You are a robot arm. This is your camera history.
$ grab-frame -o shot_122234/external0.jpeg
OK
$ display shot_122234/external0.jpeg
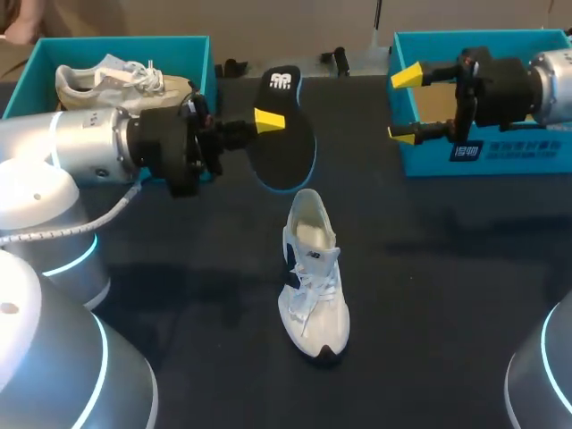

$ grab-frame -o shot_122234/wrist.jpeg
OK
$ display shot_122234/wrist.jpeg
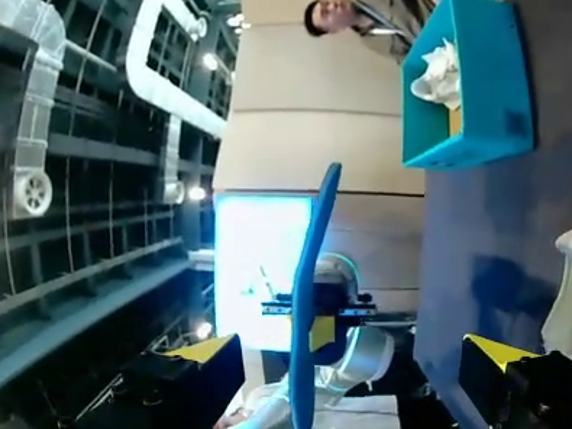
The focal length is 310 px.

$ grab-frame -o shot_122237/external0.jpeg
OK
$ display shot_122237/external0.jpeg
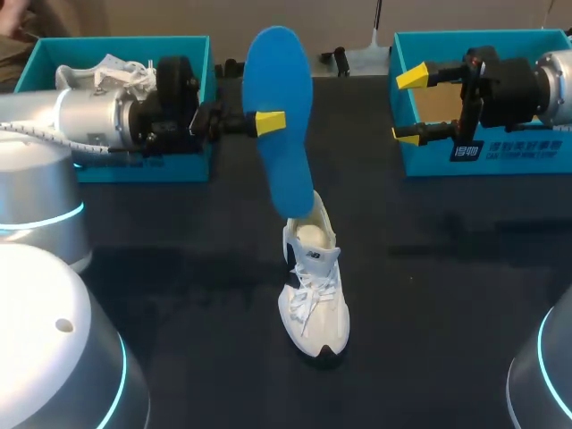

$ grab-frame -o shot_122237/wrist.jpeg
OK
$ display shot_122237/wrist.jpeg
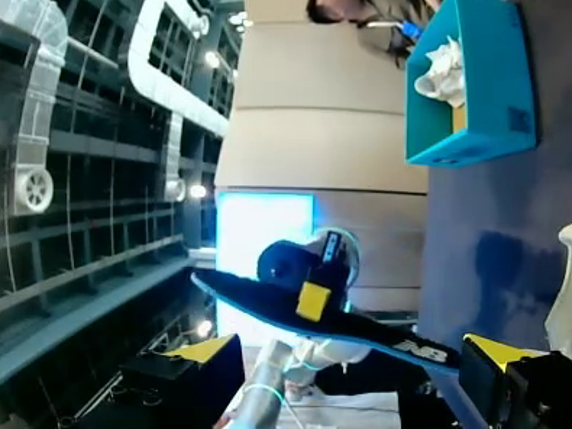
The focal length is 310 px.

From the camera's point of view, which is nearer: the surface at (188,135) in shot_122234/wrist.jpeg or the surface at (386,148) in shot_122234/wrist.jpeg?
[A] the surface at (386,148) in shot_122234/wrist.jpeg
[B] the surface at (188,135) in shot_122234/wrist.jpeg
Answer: [A] the surface at (386,148) in shot_122234/wrist.jpeg
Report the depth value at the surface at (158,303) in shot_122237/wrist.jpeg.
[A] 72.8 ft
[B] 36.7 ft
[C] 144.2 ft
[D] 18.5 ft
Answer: [D] 18.5 ft
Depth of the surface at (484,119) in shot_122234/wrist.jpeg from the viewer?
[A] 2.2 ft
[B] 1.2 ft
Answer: [B] 1.2 ft
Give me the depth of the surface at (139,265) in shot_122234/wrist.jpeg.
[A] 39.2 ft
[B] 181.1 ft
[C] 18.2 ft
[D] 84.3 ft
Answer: [C] 18.2 ft
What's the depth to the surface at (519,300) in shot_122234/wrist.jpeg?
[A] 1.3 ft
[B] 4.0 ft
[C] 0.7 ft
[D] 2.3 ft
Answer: [A] 1.3 ft
